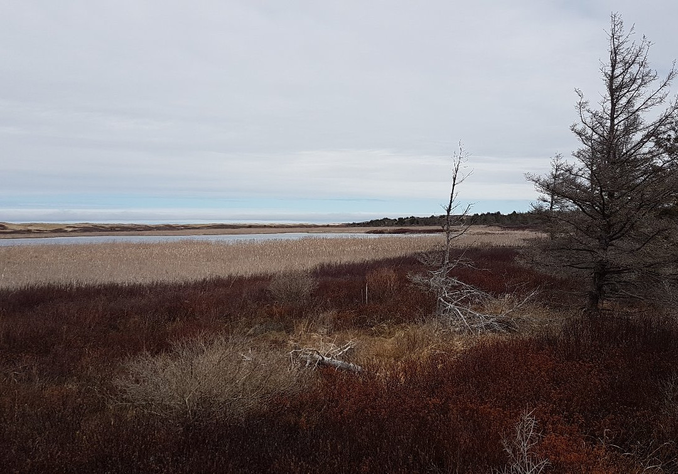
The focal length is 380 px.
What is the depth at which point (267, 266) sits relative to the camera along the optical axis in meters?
17.5

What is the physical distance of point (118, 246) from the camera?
91.1 ft

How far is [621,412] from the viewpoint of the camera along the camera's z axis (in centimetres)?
371

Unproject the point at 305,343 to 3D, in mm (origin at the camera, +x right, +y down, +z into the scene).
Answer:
(-603, 1922, 6820)

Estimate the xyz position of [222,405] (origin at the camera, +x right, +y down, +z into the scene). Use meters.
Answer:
(-1.10, 1.60, 3.59)

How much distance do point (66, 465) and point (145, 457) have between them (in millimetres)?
509

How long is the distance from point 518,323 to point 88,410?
701cm

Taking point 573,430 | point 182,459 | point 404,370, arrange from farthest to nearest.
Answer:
point 404,370
point 573,430
point 182,459

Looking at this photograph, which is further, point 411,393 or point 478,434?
point 411,393

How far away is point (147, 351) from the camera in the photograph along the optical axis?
611 cm

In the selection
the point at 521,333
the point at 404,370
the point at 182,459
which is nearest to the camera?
the point at 182,459

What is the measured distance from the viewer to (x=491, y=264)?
49.6 ft

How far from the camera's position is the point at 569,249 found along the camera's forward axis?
7727 millimetres

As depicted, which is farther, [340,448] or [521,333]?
[521,333]

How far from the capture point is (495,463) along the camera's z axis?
110 inches

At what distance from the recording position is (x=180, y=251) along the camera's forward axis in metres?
24.2

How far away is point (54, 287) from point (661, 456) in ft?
44.7

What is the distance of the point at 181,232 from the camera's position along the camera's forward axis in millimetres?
63094

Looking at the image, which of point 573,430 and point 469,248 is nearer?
point 573,430

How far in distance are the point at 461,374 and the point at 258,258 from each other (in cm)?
1726

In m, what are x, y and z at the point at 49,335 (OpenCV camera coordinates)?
(-5.06, 1.73, 6.63)

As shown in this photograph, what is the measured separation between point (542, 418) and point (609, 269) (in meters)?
5.46

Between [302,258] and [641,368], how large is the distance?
16.7 meters
